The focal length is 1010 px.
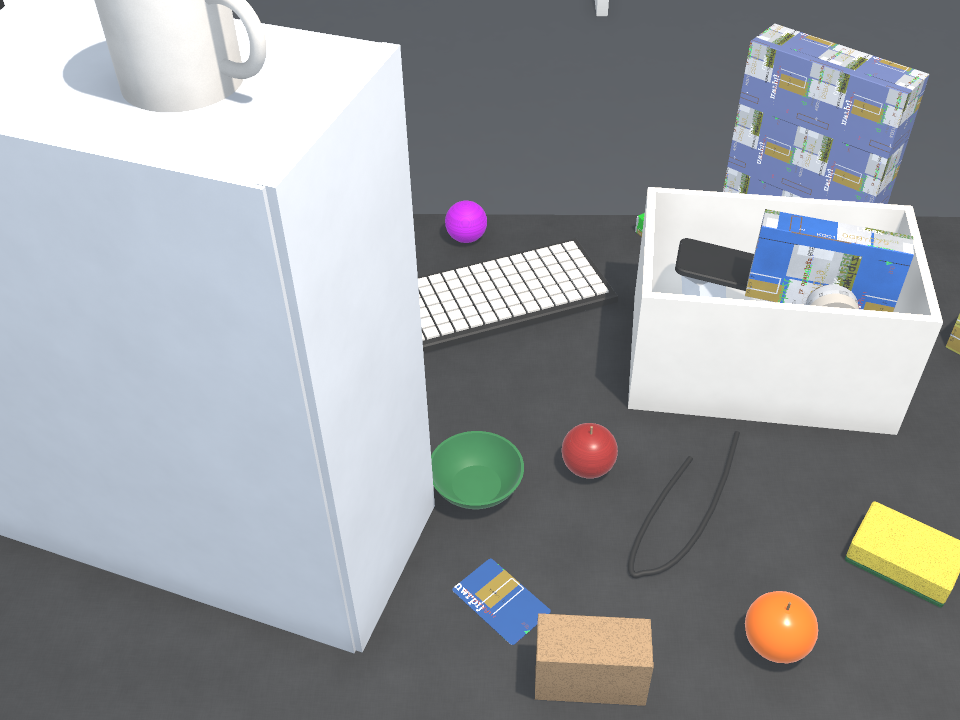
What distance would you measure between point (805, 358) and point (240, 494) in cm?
60.7

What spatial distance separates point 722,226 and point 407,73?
195.4cm

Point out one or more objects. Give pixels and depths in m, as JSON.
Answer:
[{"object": "sponge", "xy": [906, 554], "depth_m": 0.984}, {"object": "mug", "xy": [179, 50], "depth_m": 0.622}]

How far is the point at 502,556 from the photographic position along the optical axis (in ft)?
3.374

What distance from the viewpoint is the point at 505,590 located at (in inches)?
39.32

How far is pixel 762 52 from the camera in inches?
47.24

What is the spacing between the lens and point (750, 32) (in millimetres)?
3118

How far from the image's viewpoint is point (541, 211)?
247.4cm

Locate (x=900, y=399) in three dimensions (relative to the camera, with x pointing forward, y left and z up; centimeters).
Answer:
(109.9, -45.6, -4.3)

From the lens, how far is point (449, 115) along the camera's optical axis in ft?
9.179

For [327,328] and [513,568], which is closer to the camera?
[327,328]

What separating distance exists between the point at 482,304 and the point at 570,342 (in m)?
0.122

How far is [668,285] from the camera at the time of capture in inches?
50.37

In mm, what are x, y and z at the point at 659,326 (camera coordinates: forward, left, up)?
(1077, -191, 36)

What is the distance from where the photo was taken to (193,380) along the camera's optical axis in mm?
742

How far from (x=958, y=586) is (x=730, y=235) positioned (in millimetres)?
463

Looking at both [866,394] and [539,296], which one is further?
[539,296]

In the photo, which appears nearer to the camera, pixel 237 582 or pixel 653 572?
pixel 237 582
